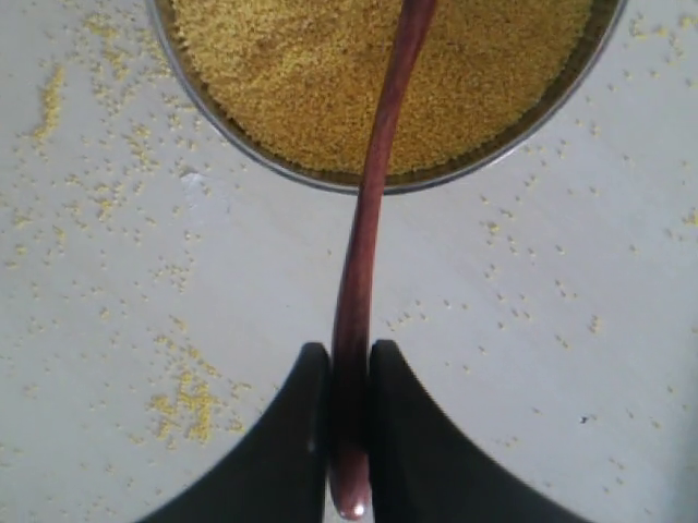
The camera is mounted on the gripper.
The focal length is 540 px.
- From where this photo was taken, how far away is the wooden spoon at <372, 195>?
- 12 cm.
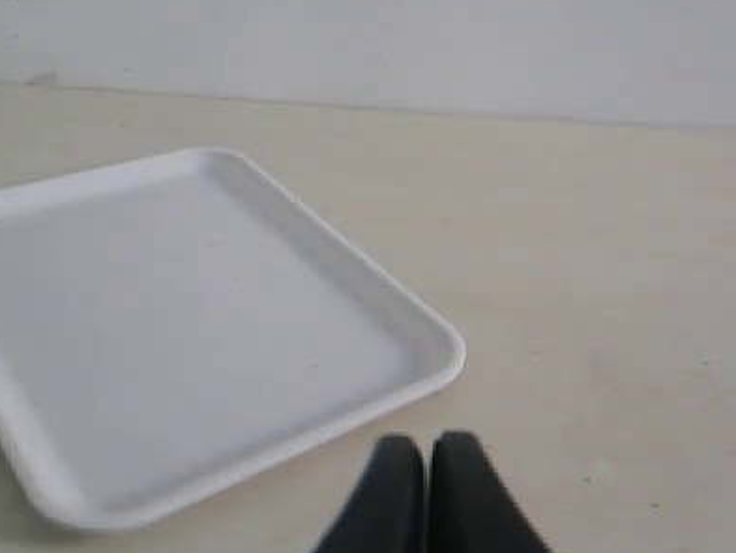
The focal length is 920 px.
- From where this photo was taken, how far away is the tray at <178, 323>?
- 46 cm.
